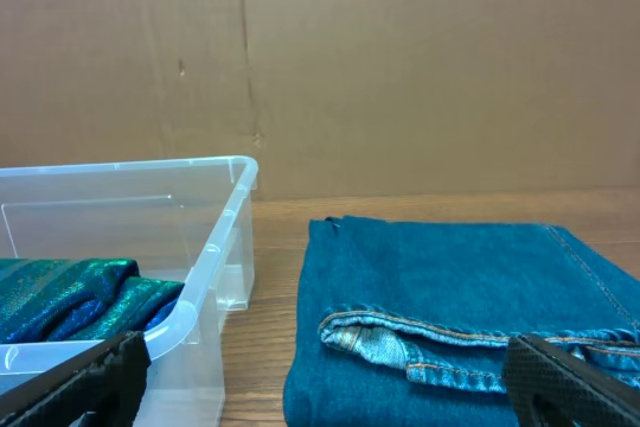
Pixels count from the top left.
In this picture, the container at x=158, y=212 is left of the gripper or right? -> left
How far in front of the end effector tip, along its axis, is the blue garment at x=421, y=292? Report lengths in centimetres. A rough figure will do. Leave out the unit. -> 20
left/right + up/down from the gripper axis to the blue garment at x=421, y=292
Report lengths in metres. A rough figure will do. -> right by 0.08; down by 0.13
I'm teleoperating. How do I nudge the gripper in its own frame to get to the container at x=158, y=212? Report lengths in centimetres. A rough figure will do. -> left by 19; down by 11; forward by 32
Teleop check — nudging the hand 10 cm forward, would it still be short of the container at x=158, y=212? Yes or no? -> yes
